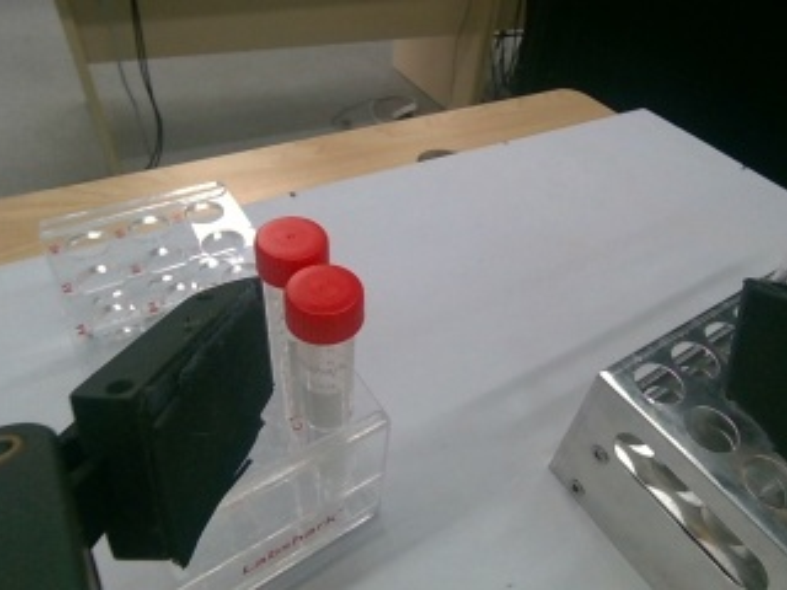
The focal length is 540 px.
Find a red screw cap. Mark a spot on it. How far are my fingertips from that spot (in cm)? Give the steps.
Where the fingertips would meet: at (489, 304), depth: about 11.2 cm
Red screw cap: at (291, 247), depth: about 14.8 cm
Ahead = object depth - fingertip depth = 14.8 - 11.2 = 3.6 cm
Right of the fingertips: about -5.2 cm
Down from the fingertips: about -1.5 cm
Total distance = sqrt(ahead^2 + right^2 + down^2) = sqrt(3.6^2 + (-5.2)^2 + (-1.5)^2) = 6.5 cm
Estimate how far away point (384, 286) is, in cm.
32.4
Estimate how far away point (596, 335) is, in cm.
31.8
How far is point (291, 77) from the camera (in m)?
2.11
